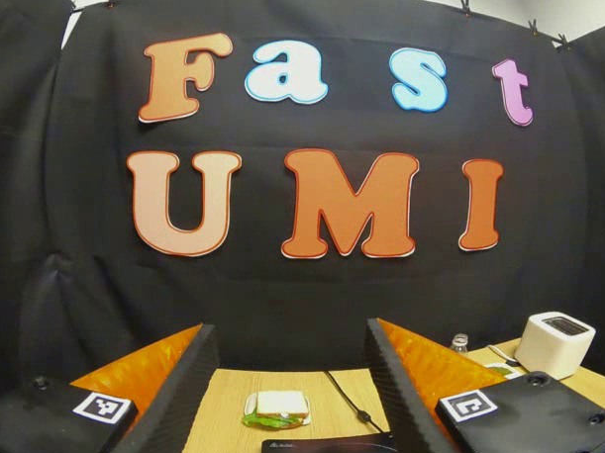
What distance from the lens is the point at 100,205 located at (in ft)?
2.52

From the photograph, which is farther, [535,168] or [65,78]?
[535,168]

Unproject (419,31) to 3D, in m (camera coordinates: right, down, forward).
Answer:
(0.406, -0.713, 0.806)

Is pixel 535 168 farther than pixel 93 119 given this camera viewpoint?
Yes

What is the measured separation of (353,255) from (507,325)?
69.2 centimetres

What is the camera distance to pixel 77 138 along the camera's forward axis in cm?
73.6

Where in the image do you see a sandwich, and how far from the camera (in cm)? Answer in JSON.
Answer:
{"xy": [276, 408], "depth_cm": 54.6}

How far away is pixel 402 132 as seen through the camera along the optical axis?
2.652ft

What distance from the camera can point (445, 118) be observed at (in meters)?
0.81

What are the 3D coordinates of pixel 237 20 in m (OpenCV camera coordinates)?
(-0.199, -0.726, 0.776)

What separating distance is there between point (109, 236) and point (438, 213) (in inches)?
36.58

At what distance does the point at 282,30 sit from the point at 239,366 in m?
1.15

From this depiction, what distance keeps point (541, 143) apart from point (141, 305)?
142.8 cm

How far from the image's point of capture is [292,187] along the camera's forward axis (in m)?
0.80

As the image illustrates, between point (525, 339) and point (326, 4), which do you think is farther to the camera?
point (326, 4)

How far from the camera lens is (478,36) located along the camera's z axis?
81.9 centimetres

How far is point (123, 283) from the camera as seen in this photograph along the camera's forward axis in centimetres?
79.4

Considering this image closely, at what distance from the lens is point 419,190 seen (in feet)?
2.70
